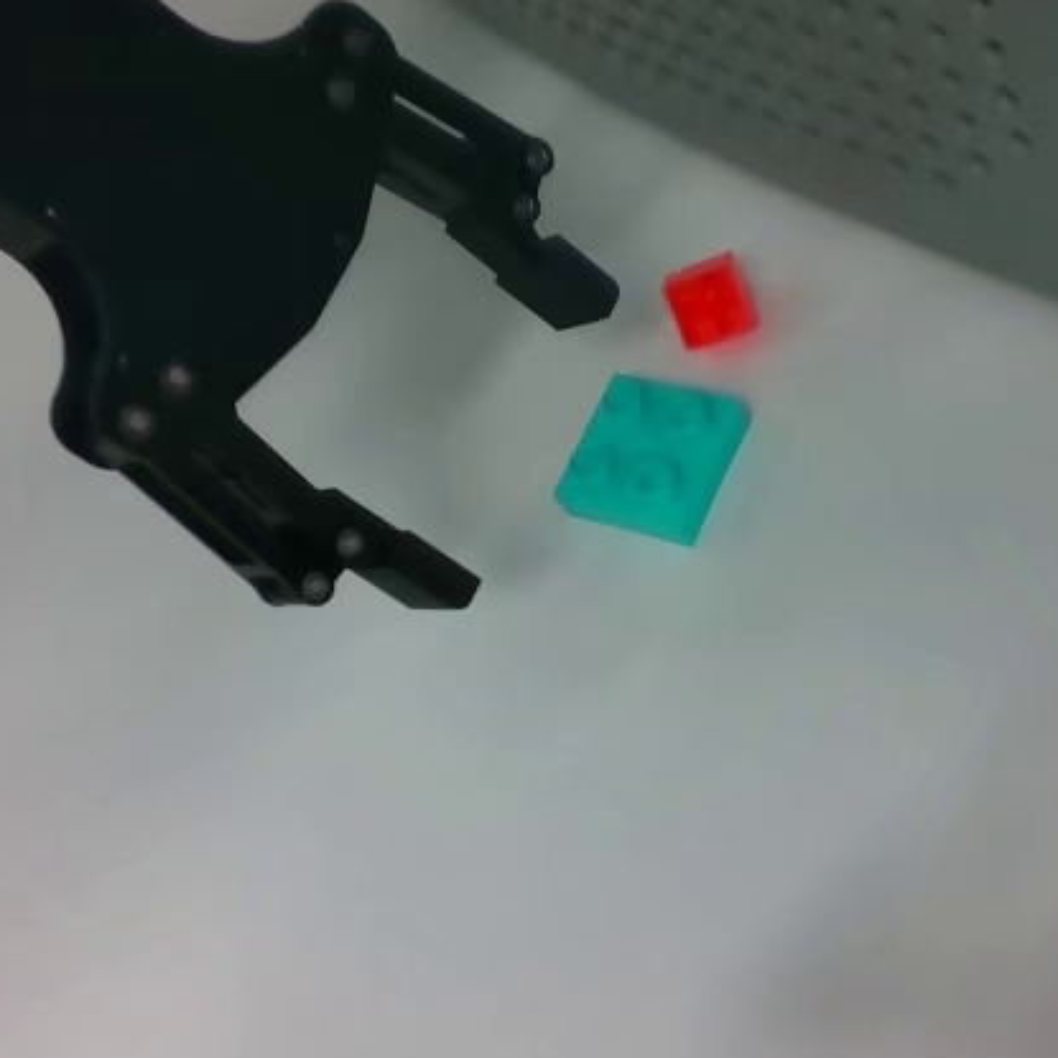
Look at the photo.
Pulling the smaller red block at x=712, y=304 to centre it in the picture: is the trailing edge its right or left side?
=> right
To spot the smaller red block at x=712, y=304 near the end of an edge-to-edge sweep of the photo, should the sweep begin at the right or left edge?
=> left
